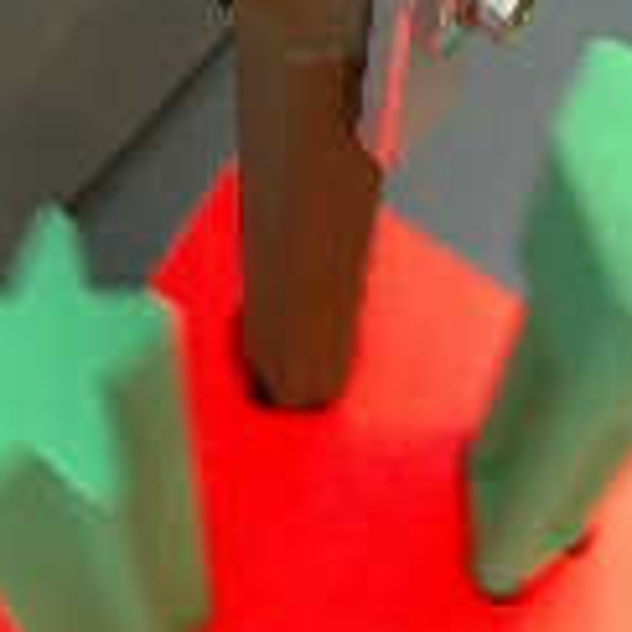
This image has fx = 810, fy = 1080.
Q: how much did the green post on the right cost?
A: i can't tell what it cost from a photo.
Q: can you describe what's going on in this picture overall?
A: a bright red surface has a brown post standing on it near the middle, with a green star-topped post on the left and another green post on the right. a clear piece with some metal hardware reaches in from the top, right beside the brown post. the background is dark grey, and the shot is a bit blurry.
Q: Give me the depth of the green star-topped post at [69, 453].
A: Depth: 4.1 inches.
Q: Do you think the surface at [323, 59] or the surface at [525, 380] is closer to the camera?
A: Closer: the surface at [323, 59]
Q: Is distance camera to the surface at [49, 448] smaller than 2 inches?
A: no
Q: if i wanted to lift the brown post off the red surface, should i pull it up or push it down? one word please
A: up
